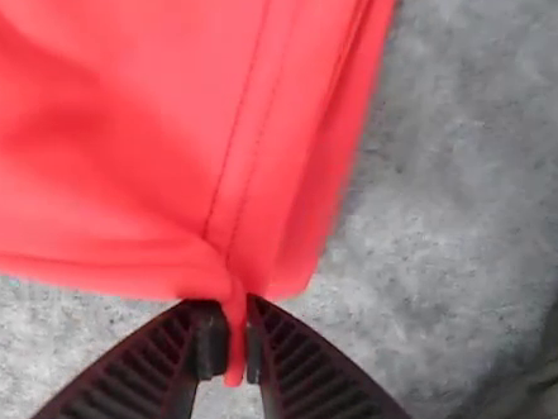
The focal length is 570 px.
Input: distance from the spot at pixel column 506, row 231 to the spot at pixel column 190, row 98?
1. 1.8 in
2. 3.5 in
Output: 2
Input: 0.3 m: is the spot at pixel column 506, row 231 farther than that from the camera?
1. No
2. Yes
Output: 1
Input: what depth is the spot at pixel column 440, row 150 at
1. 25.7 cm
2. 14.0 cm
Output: 2
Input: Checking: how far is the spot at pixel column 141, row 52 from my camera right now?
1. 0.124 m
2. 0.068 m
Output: 1
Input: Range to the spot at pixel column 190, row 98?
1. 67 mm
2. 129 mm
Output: 2
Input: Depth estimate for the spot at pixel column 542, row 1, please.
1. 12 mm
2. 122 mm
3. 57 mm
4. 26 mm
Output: 2
